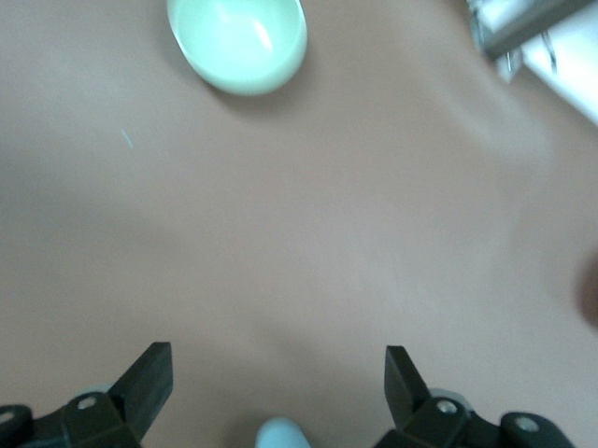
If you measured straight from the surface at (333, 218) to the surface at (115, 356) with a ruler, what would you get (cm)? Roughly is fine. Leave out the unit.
30

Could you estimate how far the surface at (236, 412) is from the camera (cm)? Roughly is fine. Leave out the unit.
43

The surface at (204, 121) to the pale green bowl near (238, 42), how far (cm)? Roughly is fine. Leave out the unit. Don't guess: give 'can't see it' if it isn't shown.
10

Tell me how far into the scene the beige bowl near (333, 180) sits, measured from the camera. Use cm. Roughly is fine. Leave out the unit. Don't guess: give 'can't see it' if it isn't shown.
can't see it

